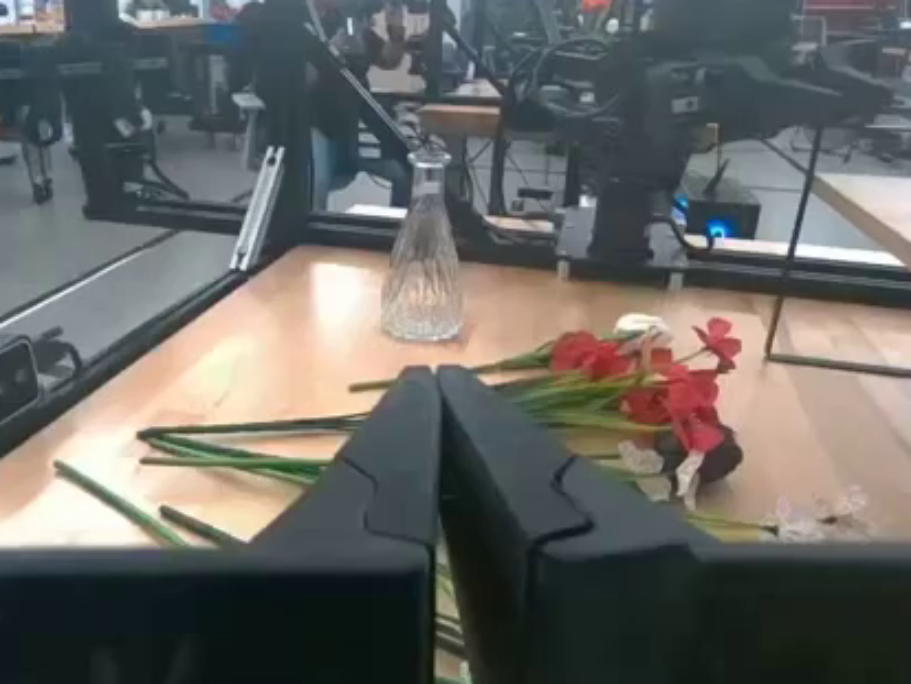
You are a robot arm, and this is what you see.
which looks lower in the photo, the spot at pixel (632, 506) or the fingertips the spot at pixel (632, 506)
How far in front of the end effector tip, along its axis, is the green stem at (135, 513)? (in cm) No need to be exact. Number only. 21
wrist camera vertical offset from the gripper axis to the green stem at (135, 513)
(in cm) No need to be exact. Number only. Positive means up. -19
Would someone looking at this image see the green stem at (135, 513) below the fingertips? yes
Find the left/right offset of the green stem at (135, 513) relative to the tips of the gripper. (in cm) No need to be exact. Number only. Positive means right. -13
